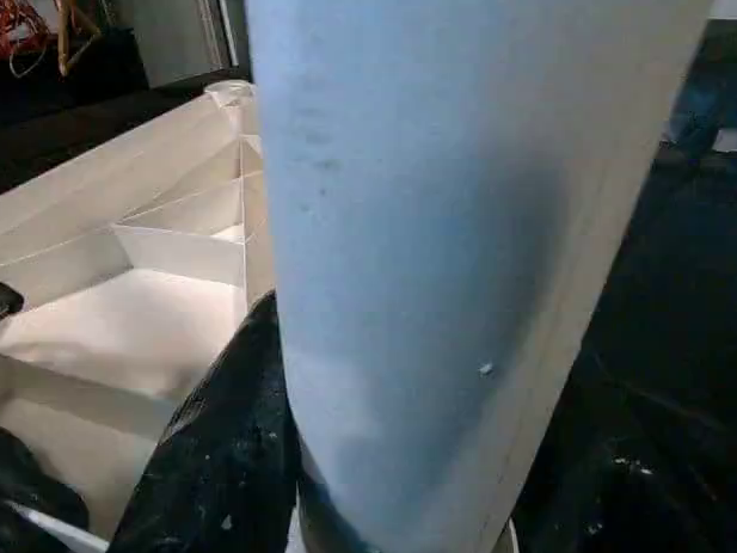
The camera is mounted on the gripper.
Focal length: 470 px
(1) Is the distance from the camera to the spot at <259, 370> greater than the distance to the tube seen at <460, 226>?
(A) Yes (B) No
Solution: A
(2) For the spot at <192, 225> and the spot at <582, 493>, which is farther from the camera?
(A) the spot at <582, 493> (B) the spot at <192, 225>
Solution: B
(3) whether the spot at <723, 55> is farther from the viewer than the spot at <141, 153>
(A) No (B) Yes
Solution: B
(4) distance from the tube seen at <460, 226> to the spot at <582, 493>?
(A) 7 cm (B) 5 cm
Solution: B
